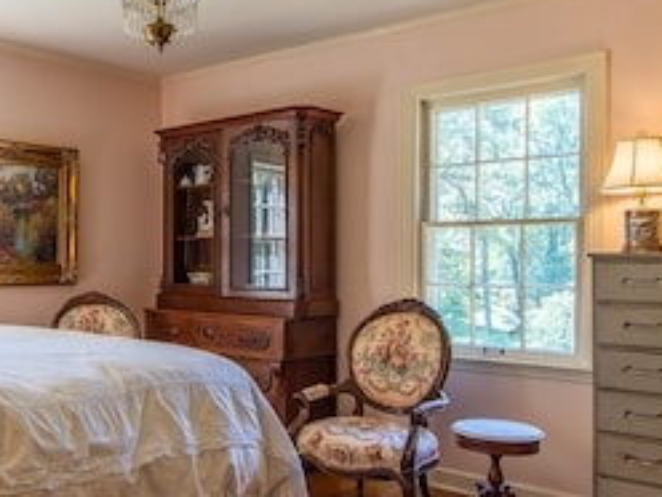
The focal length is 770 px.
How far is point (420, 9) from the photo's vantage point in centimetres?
427

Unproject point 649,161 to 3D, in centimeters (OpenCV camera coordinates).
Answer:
(125, -36, 361)

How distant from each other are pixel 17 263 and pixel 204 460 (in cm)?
264

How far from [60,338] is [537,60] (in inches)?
108

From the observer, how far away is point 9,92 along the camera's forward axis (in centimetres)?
429

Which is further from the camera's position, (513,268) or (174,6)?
(513,268)

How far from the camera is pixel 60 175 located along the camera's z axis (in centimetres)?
457

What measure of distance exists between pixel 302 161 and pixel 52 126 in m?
1.58

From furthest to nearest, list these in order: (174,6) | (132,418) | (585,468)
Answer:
(585,468) > (174,6) > (132,418)

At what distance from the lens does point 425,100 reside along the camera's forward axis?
4454 millimetres

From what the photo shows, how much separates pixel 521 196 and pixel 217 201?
1683 millimetres

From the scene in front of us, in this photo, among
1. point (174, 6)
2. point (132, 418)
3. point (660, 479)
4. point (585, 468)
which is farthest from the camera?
point (585, 468)

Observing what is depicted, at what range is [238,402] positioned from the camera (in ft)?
7.83

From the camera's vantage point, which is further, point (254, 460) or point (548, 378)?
point (548, 378)

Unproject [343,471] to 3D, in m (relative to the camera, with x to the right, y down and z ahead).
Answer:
(0.02, 1.00, 3.56)

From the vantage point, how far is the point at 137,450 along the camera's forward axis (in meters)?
2.00

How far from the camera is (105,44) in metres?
4.41

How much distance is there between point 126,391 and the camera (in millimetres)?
2031

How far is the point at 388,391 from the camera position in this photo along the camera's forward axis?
404 cm

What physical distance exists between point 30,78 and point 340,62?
1.87m

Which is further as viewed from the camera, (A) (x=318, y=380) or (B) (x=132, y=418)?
(A) (x=318, y=380)

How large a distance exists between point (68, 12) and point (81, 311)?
1753mm

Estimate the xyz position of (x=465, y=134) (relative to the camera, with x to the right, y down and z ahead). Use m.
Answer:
(0.66, -0.60, 4.41)
